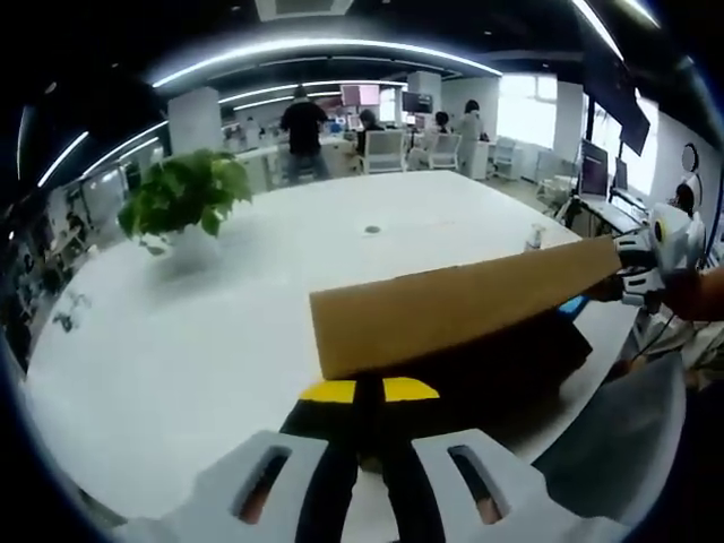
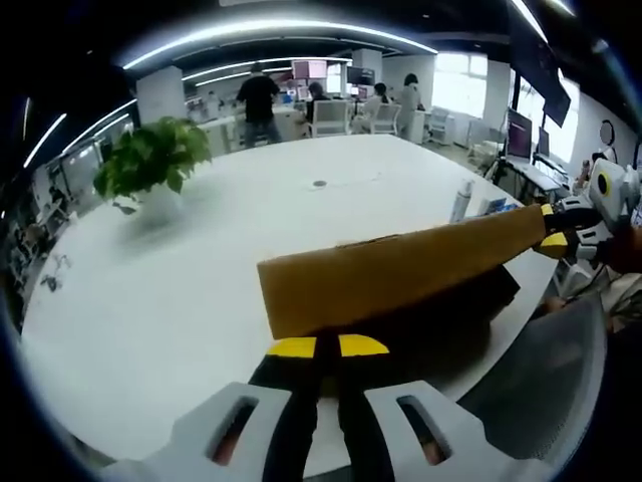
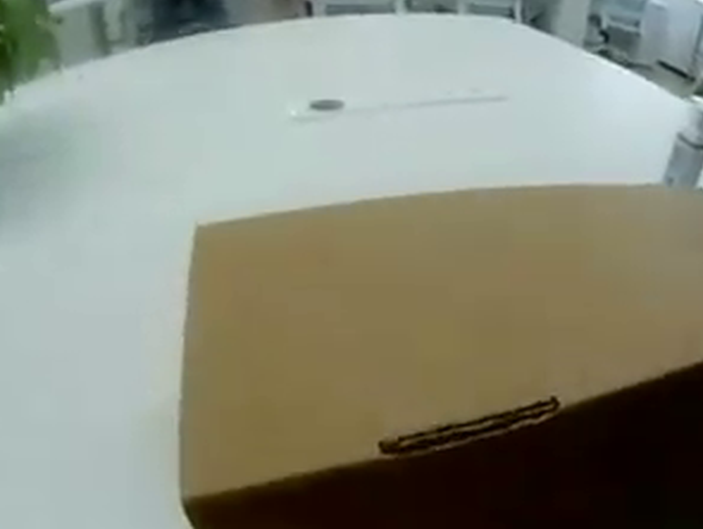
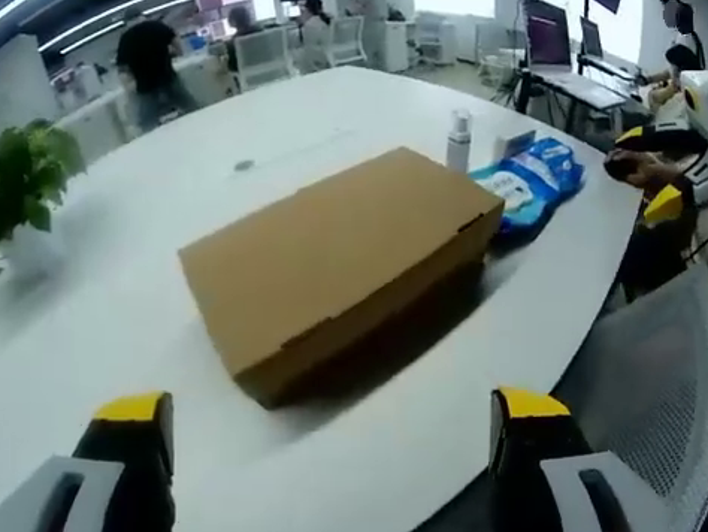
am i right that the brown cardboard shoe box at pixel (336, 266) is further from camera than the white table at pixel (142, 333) No
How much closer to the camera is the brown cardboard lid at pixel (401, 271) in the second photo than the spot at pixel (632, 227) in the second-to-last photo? 7.4 cm
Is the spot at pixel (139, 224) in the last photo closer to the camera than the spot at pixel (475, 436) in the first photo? No
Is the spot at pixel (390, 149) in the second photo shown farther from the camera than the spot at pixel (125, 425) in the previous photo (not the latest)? Yes
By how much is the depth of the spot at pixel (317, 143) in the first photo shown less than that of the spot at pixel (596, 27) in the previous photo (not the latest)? 140.3 cm
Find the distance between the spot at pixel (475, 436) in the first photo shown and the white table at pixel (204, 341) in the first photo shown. 42.7 cm
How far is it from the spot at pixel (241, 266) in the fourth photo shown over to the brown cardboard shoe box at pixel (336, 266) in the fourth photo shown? 8.2 cm
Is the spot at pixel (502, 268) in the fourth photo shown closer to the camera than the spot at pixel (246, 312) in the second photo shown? No
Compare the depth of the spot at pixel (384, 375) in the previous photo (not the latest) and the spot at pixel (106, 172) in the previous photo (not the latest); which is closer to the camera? The spot at pixel (384, 375) in the previous photo (not the latest)
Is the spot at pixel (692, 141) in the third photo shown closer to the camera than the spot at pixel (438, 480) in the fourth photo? No
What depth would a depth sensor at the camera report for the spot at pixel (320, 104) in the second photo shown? 221.5 cm
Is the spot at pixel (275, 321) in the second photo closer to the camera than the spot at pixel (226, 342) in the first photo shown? Yes
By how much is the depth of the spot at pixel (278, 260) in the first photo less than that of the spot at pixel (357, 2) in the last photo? 208.6 cm
